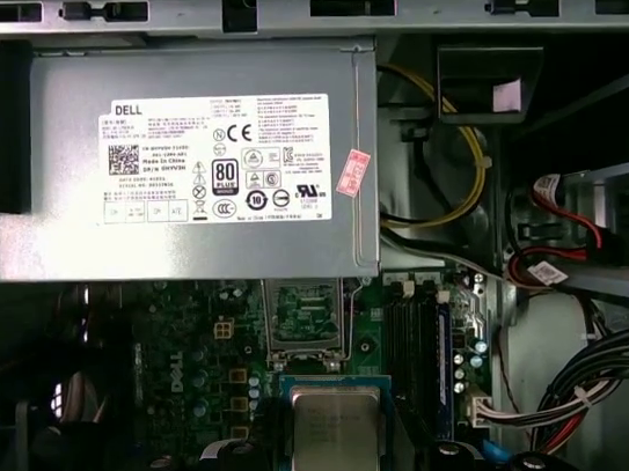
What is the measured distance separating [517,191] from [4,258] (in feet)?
0.930

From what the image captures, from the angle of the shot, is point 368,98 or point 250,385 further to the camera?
point 250,385

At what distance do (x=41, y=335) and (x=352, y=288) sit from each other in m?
0.174

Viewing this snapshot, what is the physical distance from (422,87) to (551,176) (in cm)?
8.7

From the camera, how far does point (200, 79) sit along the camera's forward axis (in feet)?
0.502

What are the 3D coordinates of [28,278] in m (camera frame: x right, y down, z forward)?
(-0.096, 0.014, 0.152)

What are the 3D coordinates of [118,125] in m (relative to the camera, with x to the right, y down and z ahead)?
(-0.066, -0.037, 0.153)

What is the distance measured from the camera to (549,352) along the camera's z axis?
1.017ft

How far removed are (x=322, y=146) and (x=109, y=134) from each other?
7.2 cm

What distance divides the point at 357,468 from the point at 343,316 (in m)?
0.145

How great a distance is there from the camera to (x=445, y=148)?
1.012ft

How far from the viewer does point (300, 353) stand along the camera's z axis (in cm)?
29.2

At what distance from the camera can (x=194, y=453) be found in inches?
11.55

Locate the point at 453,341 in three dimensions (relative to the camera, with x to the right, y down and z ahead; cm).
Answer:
(8.7, 6.7, 28.7)

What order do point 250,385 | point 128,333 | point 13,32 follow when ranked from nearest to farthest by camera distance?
1. point 13,32
2. point 128,333
3. point 250,385

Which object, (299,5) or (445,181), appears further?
(445,181)

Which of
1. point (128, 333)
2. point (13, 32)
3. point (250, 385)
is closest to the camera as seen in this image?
point (13, 32)

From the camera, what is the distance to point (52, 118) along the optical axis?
152 millimetres

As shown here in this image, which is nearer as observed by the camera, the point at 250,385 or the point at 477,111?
the point at 477,111

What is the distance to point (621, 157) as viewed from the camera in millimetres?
197

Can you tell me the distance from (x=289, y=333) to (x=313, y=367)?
0.026 m

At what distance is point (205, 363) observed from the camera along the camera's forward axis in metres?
0.293

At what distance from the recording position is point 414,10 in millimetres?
146
